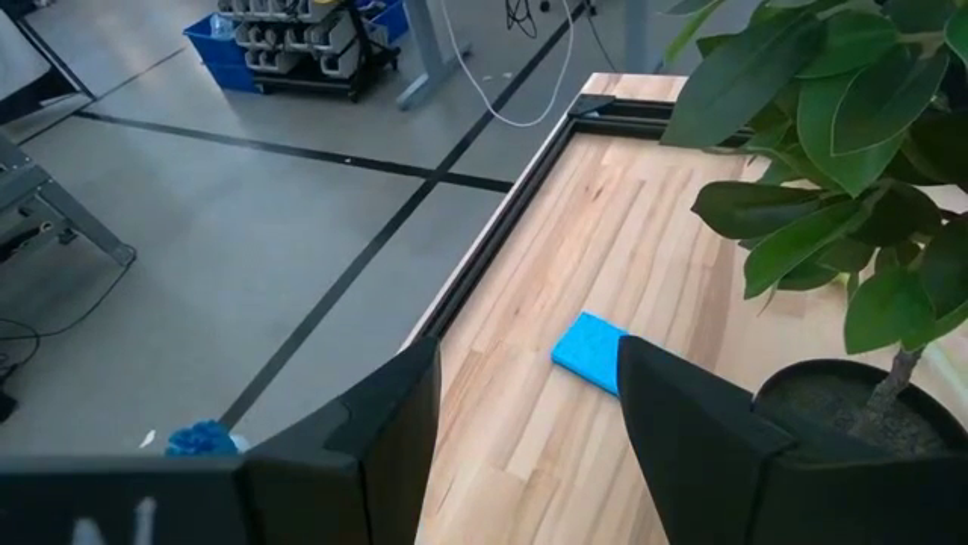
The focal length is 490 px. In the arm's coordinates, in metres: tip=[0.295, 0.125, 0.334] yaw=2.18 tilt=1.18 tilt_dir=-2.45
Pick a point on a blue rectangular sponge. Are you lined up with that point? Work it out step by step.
Blue rectangular sponge: pixel (586, 348)
Going straight down, the gripper lands: below the image
Offset right in the image ~ 0.027 m
Offset up in the image ~ 0.243 m
Image right, in the arm's axes = (cos(yaw), sin(yaw)) = (cos(2.18), sin(2.18)) = (-0.572, 0.820)
Image up, in the arm's axes = (-sin(yaw), cos(yaw)) = (-0.820, -0.572)
Move = offset right * image right + offset up * image up = 0.027 * (-0.572, 0.820) + 0.243 * (-0.820, -0.572) = (-0.215, -0.117) m
New position = tip + move = (0.295, 0.125) + (-0.215, -0.117) = (0.080, 0.008) m
Length of the move = sqrt((-0.215)**2 + (-0.117)**2) = 0.245 m
Lined up (within 0.02 m)? 0.245 >= 0.02, so no
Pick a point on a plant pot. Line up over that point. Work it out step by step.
Plant pot: pixel (814, 394)
Going straight down, the gripper lands: below the image
Offset right in the image ~ 0.177 m
Offset up in the image ~ 0.129 m
Image right, in the arm's axes = (cos(yaw), sin(yaw)) = (cos(2.18), sin(2.18)) = (-0.572, 0.820)
Image up, in the arm's axes = (-sin(yaw), cos(yaw)) = (-0.820, -0.572)
Move = offset right * image right + offset up * image up = 0.177 * (-0.572, 0.820) + 0.129 * (-0.820, -0.572) = (-0.207, 0.071) m
New position = tip + move = (0.295, 0.125) + (-0.207, 0.071) = (0.088, 0.196) m
Length of the move = sqrt((-0.207)**2 + 0.071**2) = 0.219 m
Already lined up (within 0.02 m)? 0.219 >= 0.02, so no
